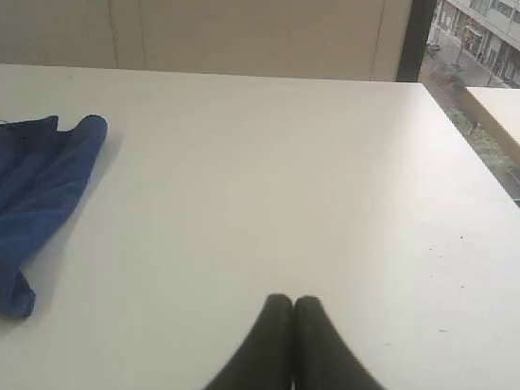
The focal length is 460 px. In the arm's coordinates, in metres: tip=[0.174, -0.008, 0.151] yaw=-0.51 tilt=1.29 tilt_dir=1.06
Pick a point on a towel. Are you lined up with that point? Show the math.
Towel: pixel (33, 203)
Going straight down, the gripper lands: below the image
Error right in the image ≈ -0.208 m
Error up in the image ≈ 0.239 m
Image right, in the arm's axes = (cos(yaw), sin(yaw)) = (cos(-0.51), sin(-0.51)) = (0.873, -0.488)
Image up, in the arm's axes = (-sin(yaw), cos(yaw)) = (0.488, 0.873)
Move = error right · image right + error up · image up = -0.208 · (0.873, -0.488) + 0.239 · (0.488, 0.873) = (-0.065, 0.310) m
Target = tip + move = (0.174, -0.008) + (-0.065, 0.310) = (0.109, 0.302) m
Distance to move = √((-0.065)² + 0.310²) = 0.317 m
Lined up (within 0.02 m)? 0.317 ≥ 0.02, so no
